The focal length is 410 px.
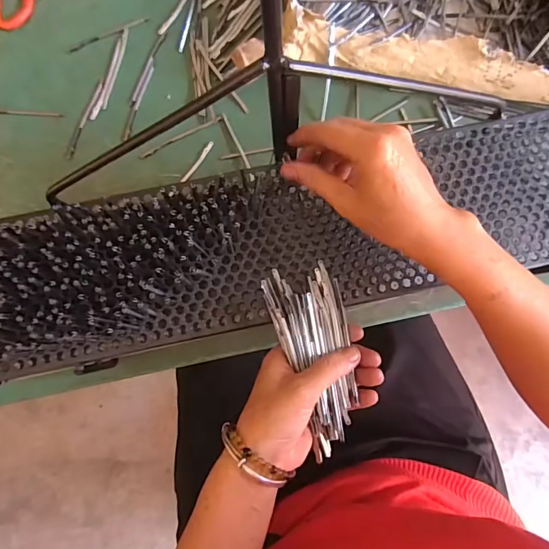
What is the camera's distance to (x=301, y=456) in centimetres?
32.3

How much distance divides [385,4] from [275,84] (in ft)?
1.104

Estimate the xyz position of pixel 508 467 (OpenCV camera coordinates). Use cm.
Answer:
(59.2, 48.7, 102.1)

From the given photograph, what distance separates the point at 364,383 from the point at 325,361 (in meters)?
0.044

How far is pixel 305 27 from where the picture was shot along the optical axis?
44.4cm

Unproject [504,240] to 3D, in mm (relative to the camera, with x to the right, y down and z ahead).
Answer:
(208, -30, 356)

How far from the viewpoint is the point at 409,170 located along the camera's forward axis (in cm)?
26.5

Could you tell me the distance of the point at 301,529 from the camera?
1.171ft

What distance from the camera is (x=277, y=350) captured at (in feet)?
1.132

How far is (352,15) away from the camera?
0.463m

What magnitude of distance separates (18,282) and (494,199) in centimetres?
41.0

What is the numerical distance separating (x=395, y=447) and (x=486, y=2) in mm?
529

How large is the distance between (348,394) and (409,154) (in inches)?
7.56

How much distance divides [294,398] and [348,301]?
0.100m

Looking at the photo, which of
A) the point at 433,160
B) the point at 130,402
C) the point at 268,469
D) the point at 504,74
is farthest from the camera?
the point at 130,402

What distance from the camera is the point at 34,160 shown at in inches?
18.94

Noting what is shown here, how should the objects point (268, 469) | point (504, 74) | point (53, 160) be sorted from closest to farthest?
point (268, 469) → point (504, 74) → point (53, 160)

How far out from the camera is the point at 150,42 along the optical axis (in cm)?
48.4

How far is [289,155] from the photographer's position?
0.340 meters

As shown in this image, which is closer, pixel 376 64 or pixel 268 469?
pixel 268 469

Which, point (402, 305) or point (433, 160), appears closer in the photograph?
point (433, 160)

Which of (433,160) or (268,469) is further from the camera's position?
(433,160)

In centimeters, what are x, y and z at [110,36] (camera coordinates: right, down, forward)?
(-19.7, -28.7, 48.8)
